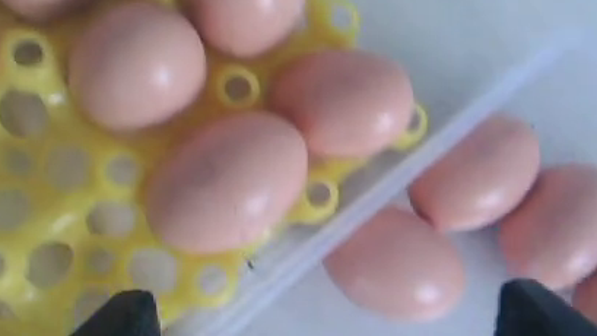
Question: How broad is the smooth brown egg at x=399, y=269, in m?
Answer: About 0.05 meters, judging by the image.

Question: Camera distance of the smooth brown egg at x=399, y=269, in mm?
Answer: I'd estimate 258 millimeters.

